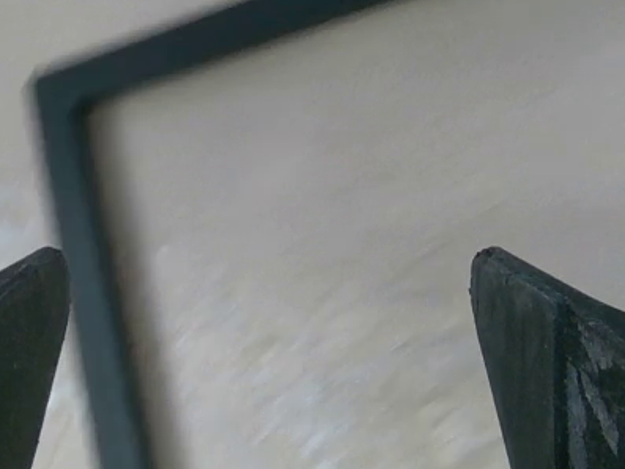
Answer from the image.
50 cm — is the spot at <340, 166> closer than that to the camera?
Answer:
yep
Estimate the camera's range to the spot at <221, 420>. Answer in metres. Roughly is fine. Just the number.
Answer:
0.28
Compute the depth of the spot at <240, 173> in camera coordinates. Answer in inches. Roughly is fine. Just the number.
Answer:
11
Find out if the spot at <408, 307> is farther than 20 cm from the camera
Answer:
yep
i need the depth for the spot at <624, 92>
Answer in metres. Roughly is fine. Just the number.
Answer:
0.26
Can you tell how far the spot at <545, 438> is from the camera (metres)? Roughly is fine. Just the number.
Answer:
0.11
